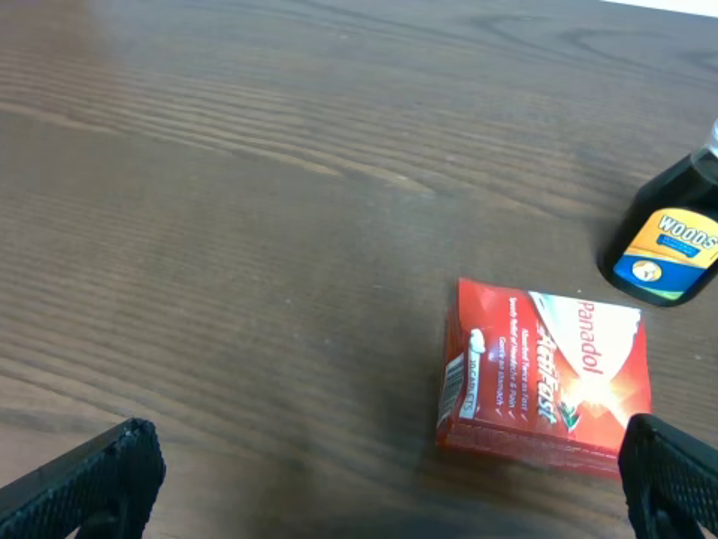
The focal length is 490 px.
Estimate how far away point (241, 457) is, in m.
0.205
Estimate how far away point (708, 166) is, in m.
0.203
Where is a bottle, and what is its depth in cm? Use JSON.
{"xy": [685, 229], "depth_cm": 22.1}
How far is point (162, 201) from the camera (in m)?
0.295
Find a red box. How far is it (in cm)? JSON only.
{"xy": [546, 388], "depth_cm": 19.4}
